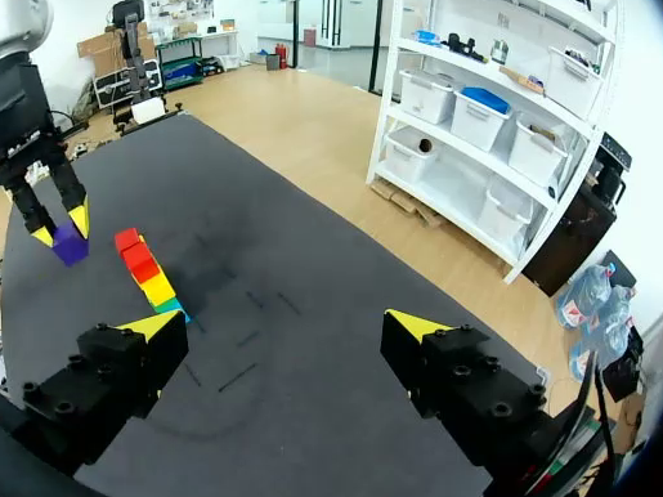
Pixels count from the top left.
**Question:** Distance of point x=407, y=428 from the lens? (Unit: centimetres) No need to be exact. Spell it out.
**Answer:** twenty-seven centimetres

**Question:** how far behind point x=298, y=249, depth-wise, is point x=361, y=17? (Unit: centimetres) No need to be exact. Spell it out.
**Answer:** one hundred ninety-four centimetres

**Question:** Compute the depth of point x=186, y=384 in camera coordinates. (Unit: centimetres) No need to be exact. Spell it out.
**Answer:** twenty-seven centimetres

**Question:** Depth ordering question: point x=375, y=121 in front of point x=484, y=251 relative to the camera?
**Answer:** no

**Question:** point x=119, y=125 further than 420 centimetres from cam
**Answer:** no

